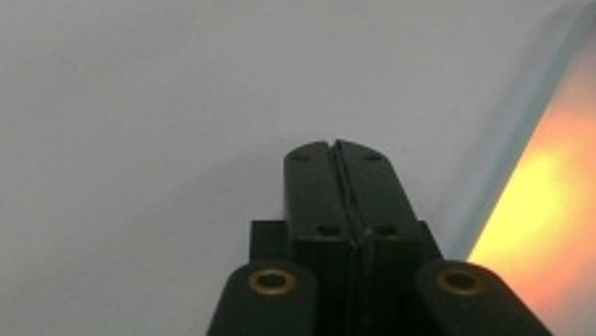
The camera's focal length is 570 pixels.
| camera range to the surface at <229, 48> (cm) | 13.2 |
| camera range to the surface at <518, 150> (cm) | 12.1 |
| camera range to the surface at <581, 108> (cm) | 12.6 |
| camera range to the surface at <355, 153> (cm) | 9.6 |
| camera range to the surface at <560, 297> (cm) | 10.9 |
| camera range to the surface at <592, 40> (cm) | 13.3 |
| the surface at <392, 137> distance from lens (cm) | 12.2 |
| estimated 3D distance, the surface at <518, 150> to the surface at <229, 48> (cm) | 6.8 |
